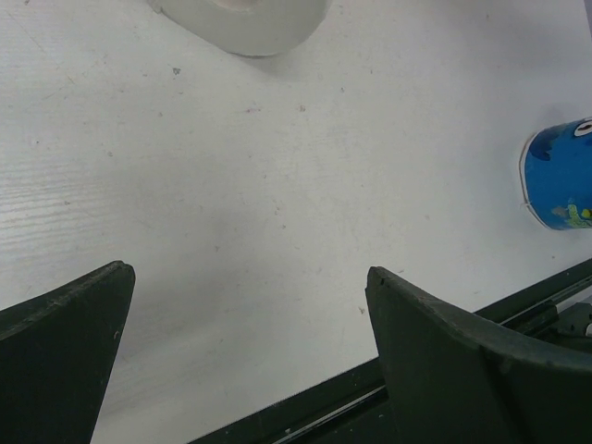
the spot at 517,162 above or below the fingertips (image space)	Above
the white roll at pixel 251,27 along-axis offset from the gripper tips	6.4 inches
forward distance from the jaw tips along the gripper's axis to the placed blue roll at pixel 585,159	7.7 inches
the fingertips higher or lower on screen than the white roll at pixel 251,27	Lower
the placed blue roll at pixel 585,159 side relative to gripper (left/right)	Right
